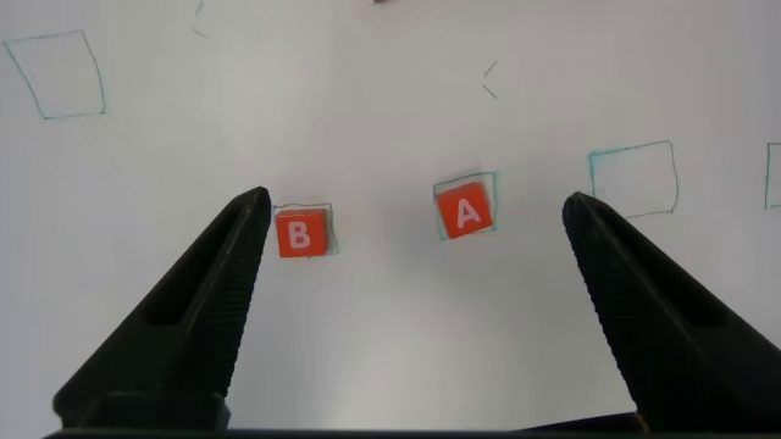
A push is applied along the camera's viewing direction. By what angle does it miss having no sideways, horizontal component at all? 13°.
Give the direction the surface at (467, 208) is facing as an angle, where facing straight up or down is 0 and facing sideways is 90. 1°.
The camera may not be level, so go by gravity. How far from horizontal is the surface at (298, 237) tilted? 1°.
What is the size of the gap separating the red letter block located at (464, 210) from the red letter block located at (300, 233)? 73 mm.
